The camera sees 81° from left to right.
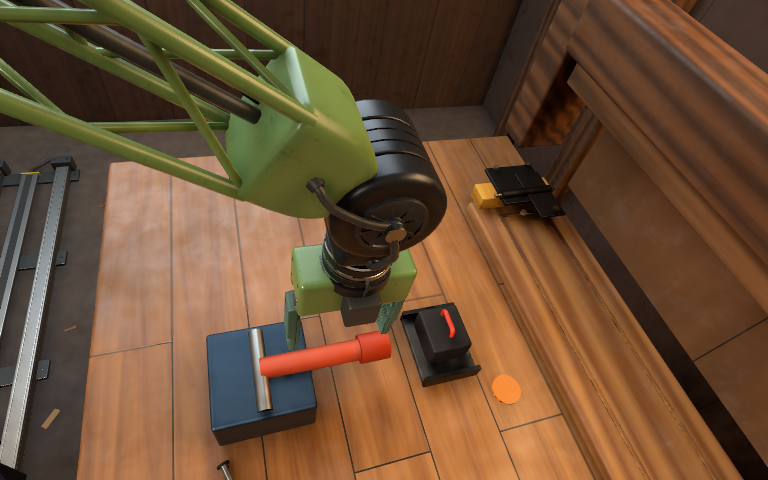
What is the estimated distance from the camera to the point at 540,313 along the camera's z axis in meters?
0.833

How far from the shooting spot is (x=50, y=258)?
4.994 feet

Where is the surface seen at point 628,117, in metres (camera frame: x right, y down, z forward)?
(0.459, -0.230, 0.839)

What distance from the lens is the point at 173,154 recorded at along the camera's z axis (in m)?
1.961

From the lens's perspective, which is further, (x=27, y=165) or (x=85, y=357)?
(x=27, y=165)

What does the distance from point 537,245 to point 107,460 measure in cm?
82.4

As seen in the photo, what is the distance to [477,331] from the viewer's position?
2.692 ft

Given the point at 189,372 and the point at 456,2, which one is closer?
the point at 189,372

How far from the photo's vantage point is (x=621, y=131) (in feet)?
2.883

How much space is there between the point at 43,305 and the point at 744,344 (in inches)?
71.43

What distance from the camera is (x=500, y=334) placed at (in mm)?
824

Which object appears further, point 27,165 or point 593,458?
point 27,165

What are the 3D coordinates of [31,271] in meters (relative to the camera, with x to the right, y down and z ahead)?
(-1.202, 0.107, 1.525)

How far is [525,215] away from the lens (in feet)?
3.240

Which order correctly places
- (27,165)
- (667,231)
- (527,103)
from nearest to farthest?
(667,231), (527,103), (27,165)

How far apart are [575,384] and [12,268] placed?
1.735 metres

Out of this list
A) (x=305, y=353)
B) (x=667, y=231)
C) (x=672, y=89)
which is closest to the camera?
(x=305, y=353)

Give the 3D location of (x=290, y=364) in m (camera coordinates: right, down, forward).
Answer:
(-0.132, 0.176, 0.633)

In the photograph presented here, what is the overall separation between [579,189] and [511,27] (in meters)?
1.476

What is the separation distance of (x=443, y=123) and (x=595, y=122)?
0.879 meters

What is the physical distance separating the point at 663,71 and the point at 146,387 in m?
0.977

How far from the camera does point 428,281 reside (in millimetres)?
872

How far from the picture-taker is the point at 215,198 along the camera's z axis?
0.918 m
